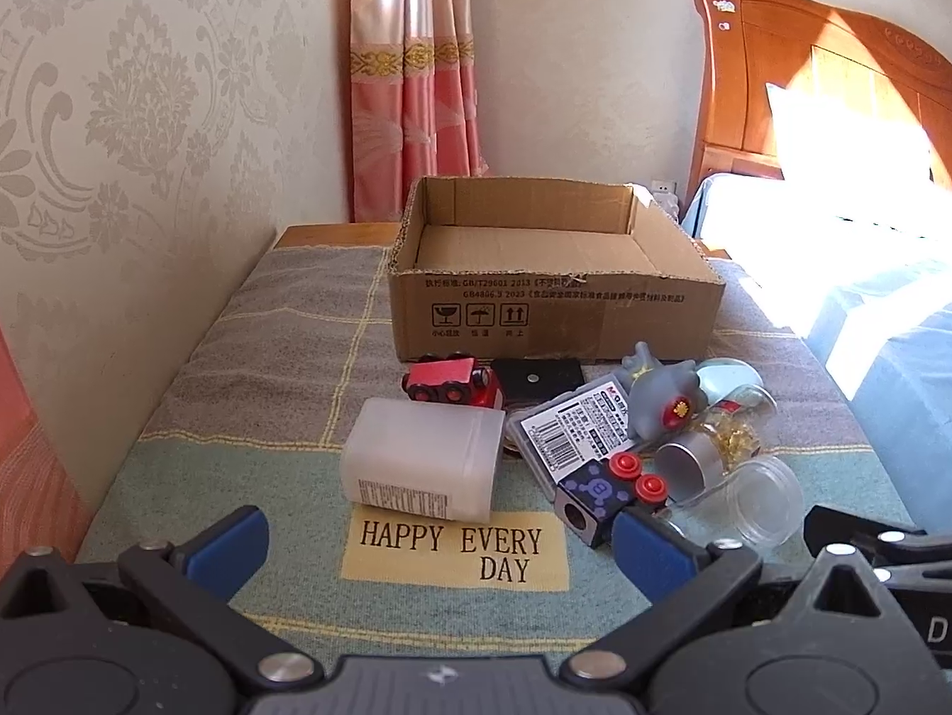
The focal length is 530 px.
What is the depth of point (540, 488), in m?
0.309
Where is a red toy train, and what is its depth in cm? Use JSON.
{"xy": [457, 378], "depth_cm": 30.6}
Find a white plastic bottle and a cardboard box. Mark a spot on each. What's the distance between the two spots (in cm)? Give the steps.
White plastic bottle: pixel (418, 459), depth ≈ 27.5 cm
Cardboard box: pixel (512, 292), depth ≈ 36.2 cm
Gap across the image ≈ 12.0 cm
Depth gap = 36.2 − 27.5 = 8.7 cm
Total distance = √(gap across the image² + depth gap²) = √(12.0² + 8.7²) = 14.8 cm
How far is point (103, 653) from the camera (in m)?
0.053
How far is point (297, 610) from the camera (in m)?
0.246
